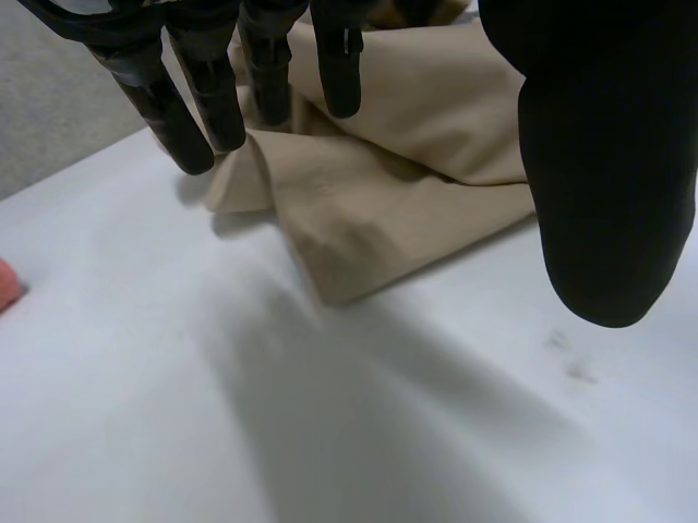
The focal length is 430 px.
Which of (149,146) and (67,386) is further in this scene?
(149,146)

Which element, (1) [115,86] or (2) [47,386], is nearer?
(2) [47,386]

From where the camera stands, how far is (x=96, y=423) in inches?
8.35

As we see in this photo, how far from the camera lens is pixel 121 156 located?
55.5 cm

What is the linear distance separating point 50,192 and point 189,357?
0.440m

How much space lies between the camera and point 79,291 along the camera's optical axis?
12.05 inches

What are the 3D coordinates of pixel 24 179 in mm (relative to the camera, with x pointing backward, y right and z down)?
(-594, -456, -121)

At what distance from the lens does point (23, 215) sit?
0.491 m

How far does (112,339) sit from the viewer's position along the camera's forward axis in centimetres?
25.5

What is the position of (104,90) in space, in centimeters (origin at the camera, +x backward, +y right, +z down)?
(-60.9, -35.3, -25.0)

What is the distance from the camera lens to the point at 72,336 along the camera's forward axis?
26.9 cm

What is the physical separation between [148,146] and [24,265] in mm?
232

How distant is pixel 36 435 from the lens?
0.216 metres

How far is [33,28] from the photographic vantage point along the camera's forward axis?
0.540m

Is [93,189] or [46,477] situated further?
[93,189]

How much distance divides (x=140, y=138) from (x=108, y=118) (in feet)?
0.238

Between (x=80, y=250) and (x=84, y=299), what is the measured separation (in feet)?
0.282

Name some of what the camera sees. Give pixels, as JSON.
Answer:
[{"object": "tan cloth", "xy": [371, 208]}]
